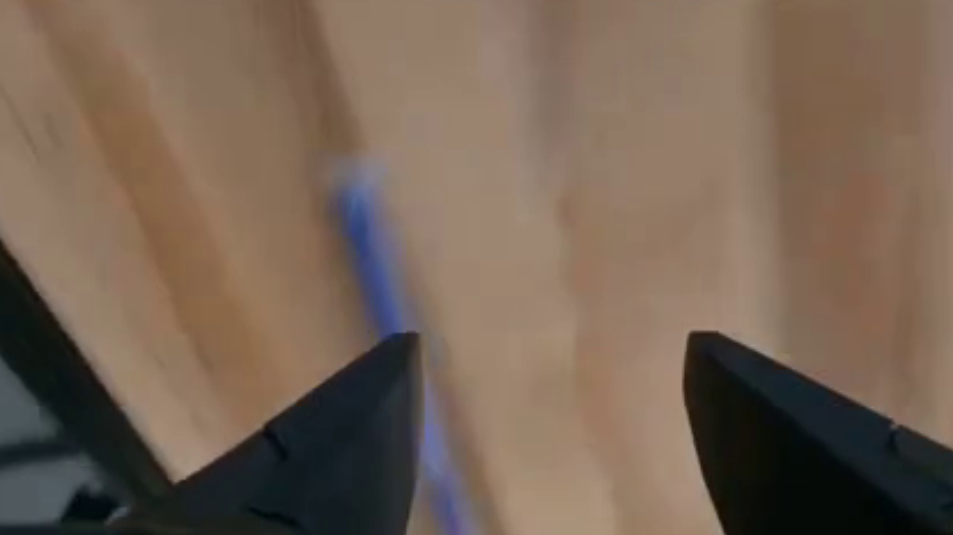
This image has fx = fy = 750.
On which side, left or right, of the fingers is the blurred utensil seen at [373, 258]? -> left
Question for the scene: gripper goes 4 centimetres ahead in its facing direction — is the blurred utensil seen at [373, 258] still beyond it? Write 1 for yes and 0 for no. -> 1
